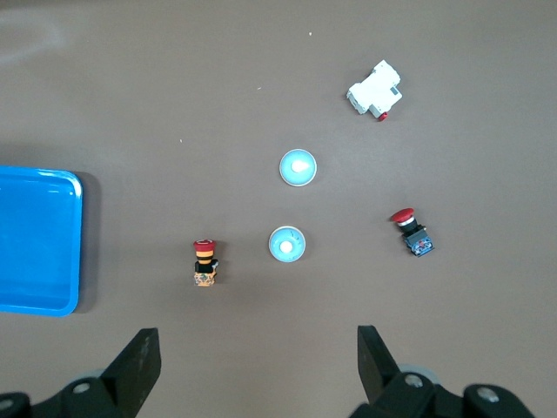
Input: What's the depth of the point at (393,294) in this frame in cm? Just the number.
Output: 59.6
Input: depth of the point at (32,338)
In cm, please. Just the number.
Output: 64.4
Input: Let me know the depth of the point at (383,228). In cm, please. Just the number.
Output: 59.0
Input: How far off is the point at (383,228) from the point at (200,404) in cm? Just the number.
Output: 47.3
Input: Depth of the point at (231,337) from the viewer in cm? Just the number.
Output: 61.9
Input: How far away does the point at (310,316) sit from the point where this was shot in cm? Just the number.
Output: 60.8
